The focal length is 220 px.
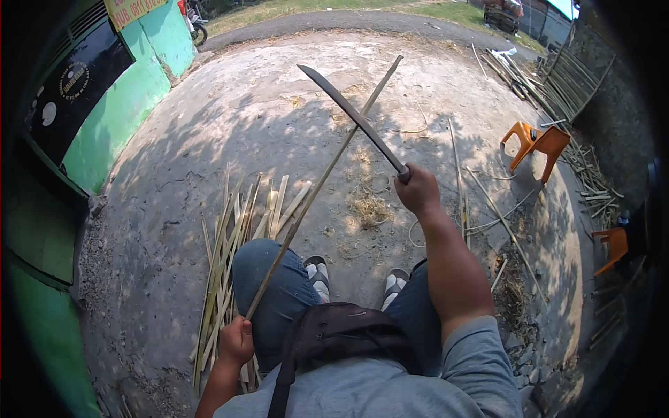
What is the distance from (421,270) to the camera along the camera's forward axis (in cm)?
44.9

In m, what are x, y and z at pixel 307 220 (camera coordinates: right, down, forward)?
(-0.114, 0.028, 0.873)

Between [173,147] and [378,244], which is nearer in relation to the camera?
[378,244]

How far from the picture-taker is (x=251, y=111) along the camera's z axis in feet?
3.946

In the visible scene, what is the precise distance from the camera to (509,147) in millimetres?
1012

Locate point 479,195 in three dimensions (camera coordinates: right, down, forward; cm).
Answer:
(71.1, -8.6, 88.6)

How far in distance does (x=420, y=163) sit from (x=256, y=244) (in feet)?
2.824

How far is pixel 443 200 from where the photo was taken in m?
0.908

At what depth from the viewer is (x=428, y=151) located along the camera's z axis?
3.303 feet

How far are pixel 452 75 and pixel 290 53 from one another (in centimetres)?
153.8

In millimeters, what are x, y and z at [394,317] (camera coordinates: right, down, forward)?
(126, 223, 409)

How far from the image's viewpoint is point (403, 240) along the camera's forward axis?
2.759ft

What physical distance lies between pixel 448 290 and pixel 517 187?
3.456 feet

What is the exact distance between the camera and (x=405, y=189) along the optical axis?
413 millimetres

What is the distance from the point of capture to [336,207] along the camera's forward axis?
0.904m

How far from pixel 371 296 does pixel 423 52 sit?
2.236 m

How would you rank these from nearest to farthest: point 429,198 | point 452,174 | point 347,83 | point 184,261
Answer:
point 429,198, point 184,261, point 452,174, point 347,83

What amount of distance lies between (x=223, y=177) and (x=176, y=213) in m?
0.310

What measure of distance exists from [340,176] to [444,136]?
0.657 meters

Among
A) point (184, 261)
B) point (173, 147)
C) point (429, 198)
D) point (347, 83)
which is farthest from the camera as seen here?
point (347, 83)

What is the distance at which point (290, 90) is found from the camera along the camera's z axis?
129.4 cm

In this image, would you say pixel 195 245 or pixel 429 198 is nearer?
pixel 429 198
